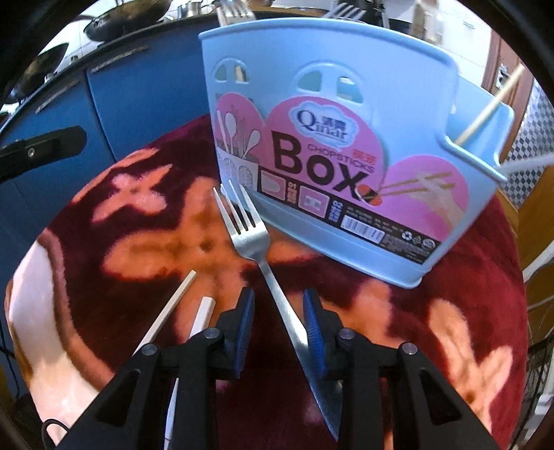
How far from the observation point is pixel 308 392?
3.53 inches

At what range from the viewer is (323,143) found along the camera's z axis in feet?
0.306

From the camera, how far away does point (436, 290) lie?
130 millimetres

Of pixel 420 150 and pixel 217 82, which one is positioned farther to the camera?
pixel 217 82

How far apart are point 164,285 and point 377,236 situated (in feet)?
0.453

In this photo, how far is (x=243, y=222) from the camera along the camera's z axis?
0.157 metres

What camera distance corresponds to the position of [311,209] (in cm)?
13.2

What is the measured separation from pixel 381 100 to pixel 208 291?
5.32 inches

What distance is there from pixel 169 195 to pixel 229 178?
0.066m

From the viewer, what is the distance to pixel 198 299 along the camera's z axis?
0.393ft

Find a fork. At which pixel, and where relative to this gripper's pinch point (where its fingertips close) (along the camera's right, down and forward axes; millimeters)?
(256, 242), offset (-15, -35, 11)

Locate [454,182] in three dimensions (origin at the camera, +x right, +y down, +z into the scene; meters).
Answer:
(0.080, -0.026, 0.069)

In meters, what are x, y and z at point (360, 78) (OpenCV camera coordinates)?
(0.033, -0.064, 0.062)

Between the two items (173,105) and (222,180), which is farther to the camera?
(173,105)

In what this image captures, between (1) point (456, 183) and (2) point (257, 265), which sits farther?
(2) point (257, 265)

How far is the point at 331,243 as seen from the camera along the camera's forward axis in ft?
0.466

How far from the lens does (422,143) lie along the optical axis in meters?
0.067

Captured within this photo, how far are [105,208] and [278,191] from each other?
17.8cm
